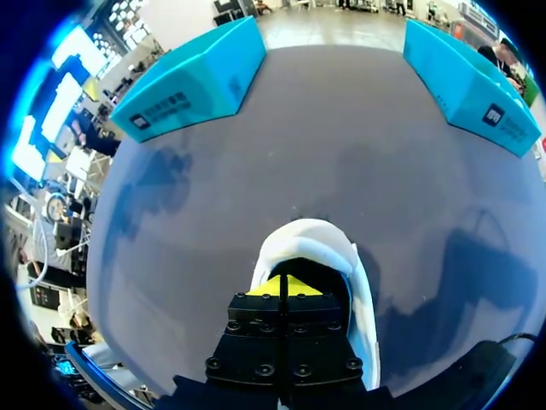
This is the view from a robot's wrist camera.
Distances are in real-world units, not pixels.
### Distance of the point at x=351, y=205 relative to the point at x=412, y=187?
Looks like 9.2 centimetres.

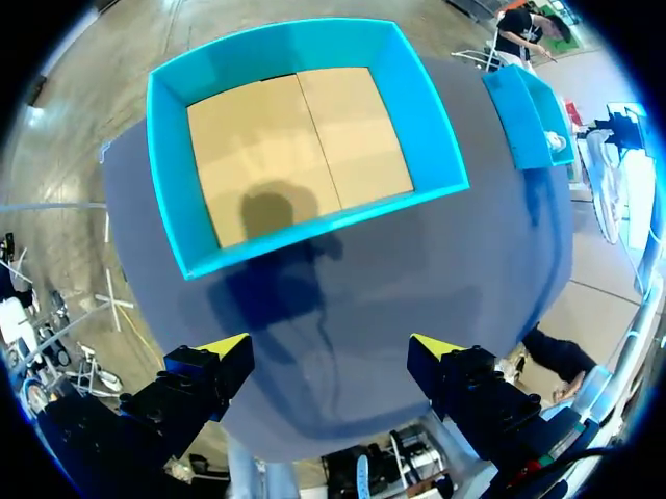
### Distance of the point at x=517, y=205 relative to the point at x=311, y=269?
Looks like 60.7 centimetres.

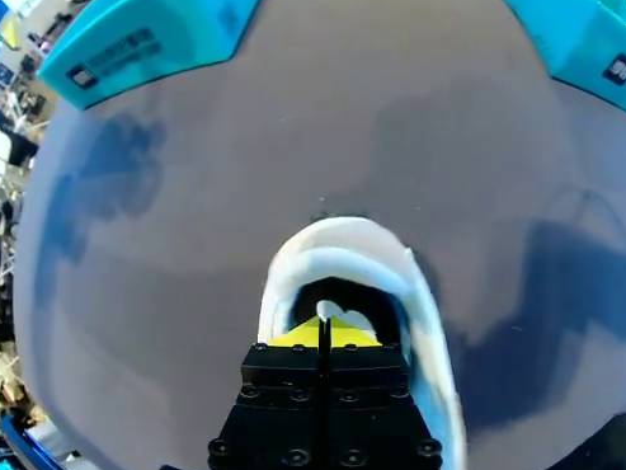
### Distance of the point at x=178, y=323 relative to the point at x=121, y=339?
Looks like 9.6 centimetres.

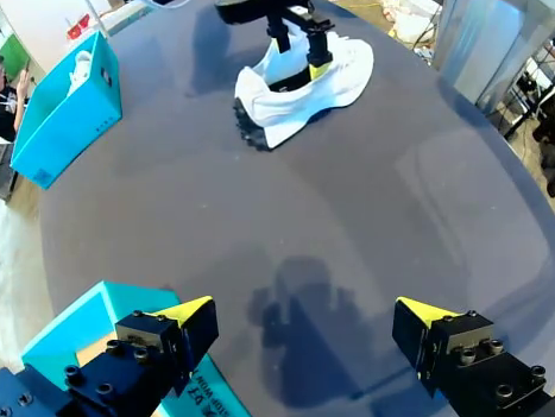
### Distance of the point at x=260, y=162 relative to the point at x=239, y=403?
Looks like 34.7 centimetres.

